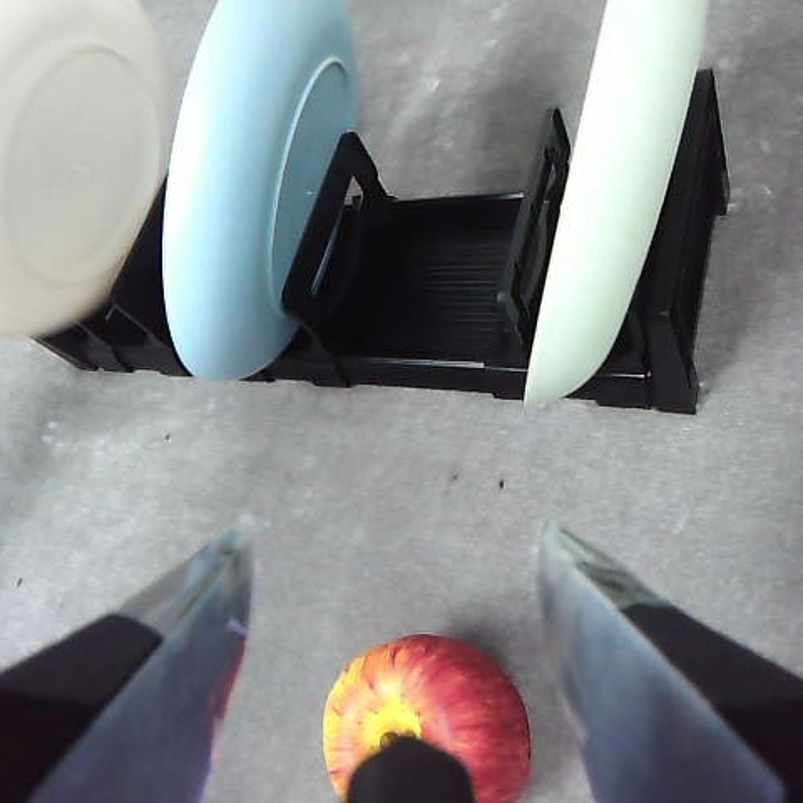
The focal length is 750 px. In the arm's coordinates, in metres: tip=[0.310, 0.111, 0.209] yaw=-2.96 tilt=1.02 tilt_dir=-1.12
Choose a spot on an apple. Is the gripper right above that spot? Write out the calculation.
Apple: at (435, 690)
Going straight down, the gripper lands at: (597, 741)
Error right in the image ≈ -0.041 m
Error up in the image ≈ 0.008 m
Image right, in the arm's axes = (cos(yaw), sin(yaw)) = (cos(-2.96), sin(-2.96)) = (-0.984, -0.181)
Image up, in the arm's axes = (-sin(yaw), cos(yaw)) = (0.181, -0.984)
Move = error right × image right + error up × image up = -0.041 × (-0.984, -0.181) + 0.008 × (0.181, -0.984) = (0.042, 0.000) m
Target = tip + move = (0.310, 0.111) + (0.042, 0.000) = (0.352, 0.111) m
Distance to move = √(0.042² + 0.000²) = 0.042 m
Lined up (within 0.02 m)? 0.042 ≥ 0.02, so no
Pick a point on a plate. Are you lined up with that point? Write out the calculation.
Plate: at (271, 96)
Going straight down, the gripper lands at: (597, 741)
Error right in the image ≈ -0.062 m
Error up in the image ≈ 0.198 m
Image right, in the arm's axes = (cos(yaw), sin(yaw)) = (cos(-2.96), sin(-2.96)) = (-0.984, -0.181)
Image up, in the arm's axes = (-sin(yaw), cos(yaw)) = (0.181, -0.984)
Move = error right × image right + error up × image up = -0.062 × (-0.984, -0.181) + 0.198 × (0.181, -0.984) = (0.097, -0.184) m
Target = tip + move = (0.310, 0.111) + (0.097, -0.184) = (0.407, -0.073) m
Distance to move = √(0.097² + (-0.184)²) = 0.208 m
Lined up (within 0.02 m)? 0.208 ≥ 0.02, so no
